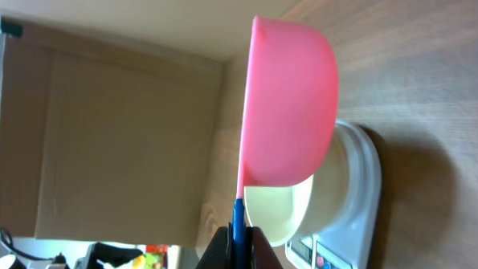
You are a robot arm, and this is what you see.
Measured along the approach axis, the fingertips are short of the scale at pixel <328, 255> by 164 mm.
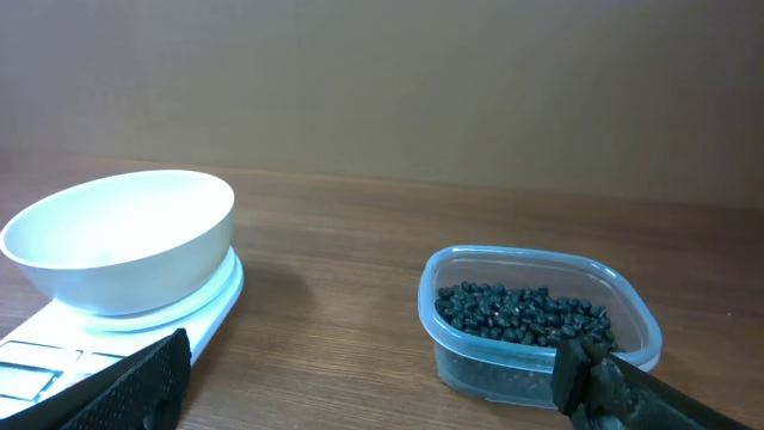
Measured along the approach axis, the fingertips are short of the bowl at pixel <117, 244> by 255 mm.
